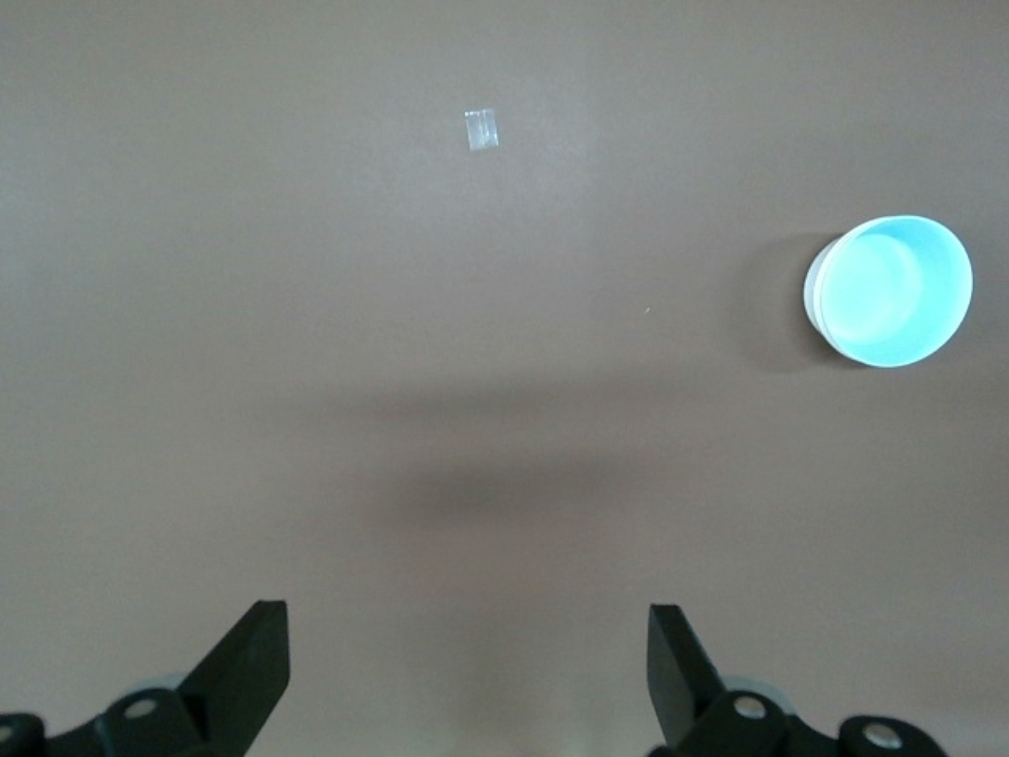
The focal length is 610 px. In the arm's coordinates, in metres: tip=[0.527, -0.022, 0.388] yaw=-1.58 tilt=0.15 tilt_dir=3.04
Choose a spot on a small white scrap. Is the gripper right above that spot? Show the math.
Small white scrap: pixel (481, 126)
Spot straight below the gripper: (503, 349)
Offset right in the image: about -0.014 m
Offset up in the image: about 0.189 m
Image right, in the arm's axes = (cos(yaw), sin(yaw)) = (cos(-1.58), sin(-1.58)) = (-0.009, -1.000)
Image up, in the arm's axes = (-sin(yaw), cos(yaw)) = (1.000, -0.009)
Move = offset right * image right + offset up * image up = -0.014 * (-0.009, -1.000) + 0.189 * (1.000, -0.009) = (0.189, 0.012) m
Target = tip + move = (0.527, -0.022) + (0.189, 0.012) = (0.716, -0.010) m
Length of the move = sqrt(0.189^2 + 0.012^2) = 0.189 m
Lined up (within 0.02 m)? 0.189 >= 0.02, so no
